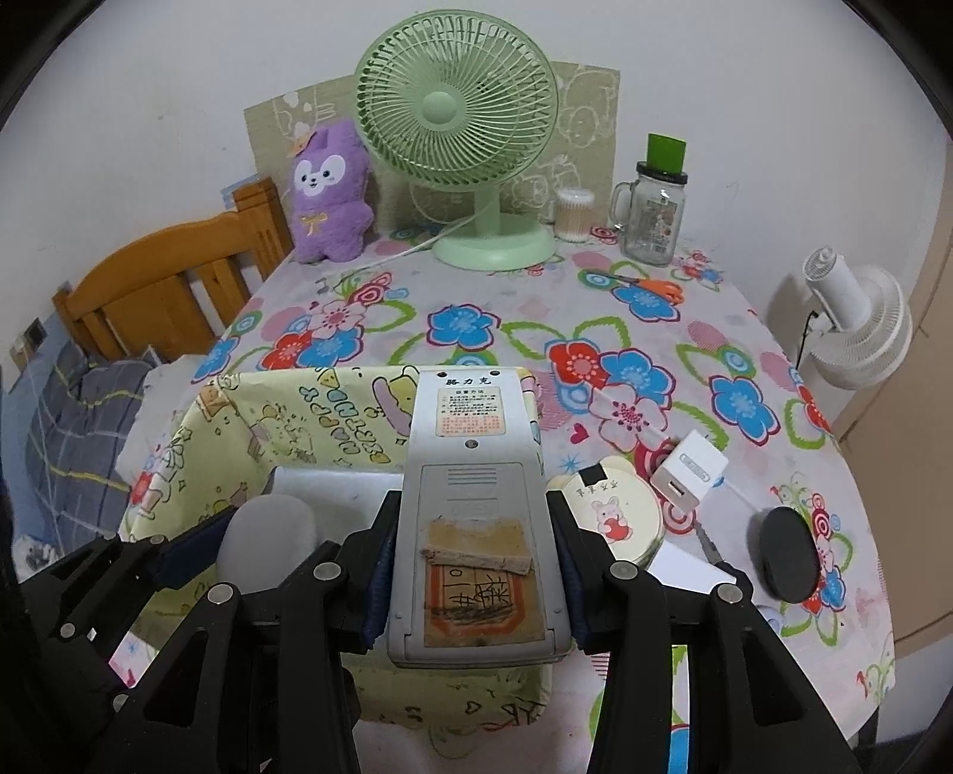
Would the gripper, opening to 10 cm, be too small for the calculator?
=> no
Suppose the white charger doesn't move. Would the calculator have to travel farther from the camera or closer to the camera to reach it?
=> farther
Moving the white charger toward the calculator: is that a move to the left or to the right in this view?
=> left
